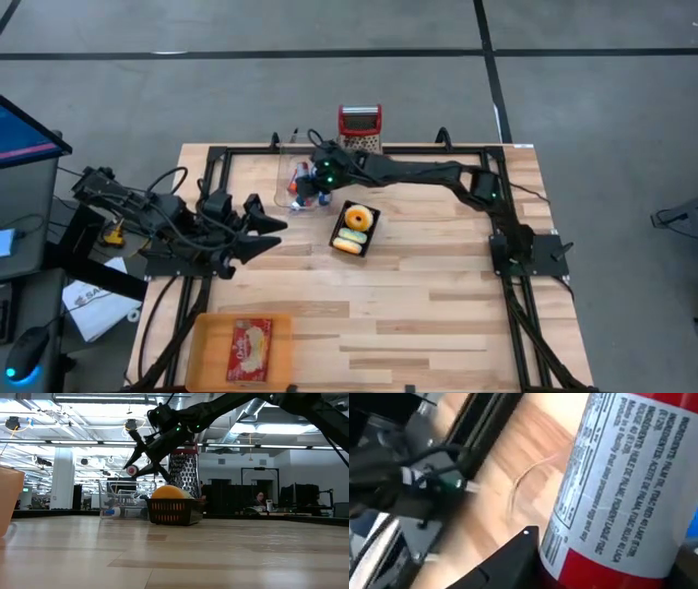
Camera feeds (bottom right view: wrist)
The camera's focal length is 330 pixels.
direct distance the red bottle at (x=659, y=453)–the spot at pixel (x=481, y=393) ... 371 millimeters
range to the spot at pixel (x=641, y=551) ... 72 millimeters
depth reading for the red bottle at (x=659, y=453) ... 66 millimeters
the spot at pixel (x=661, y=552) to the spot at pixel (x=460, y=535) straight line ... 355 millimeters
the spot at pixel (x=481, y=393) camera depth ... 411 millimeters
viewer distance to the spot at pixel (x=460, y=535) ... 410 millimeters
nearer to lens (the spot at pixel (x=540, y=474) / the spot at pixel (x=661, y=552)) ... the spot at pixel (x=661, y=552)
